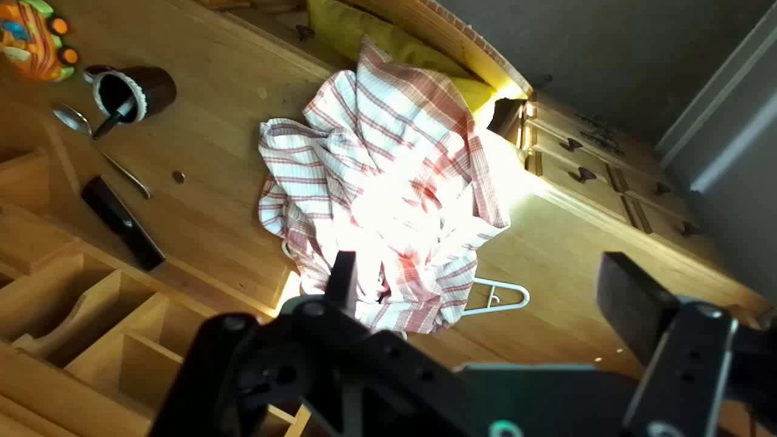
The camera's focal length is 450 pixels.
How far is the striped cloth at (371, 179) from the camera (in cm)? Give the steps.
Real size ≈ 37.8 cm
Edge pixels: (309, 103), (467, 296)
Size in the image = √((467 − 309)² + (296 − 103)²) = 249 px
Distance from the camera = focal length × real size / size in the image = 450 × 37.8 / 249 = 68.3 cm
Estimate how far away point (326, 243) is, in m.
0.665
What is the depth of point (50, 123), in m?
0.783
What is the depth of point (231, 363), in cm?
9.4
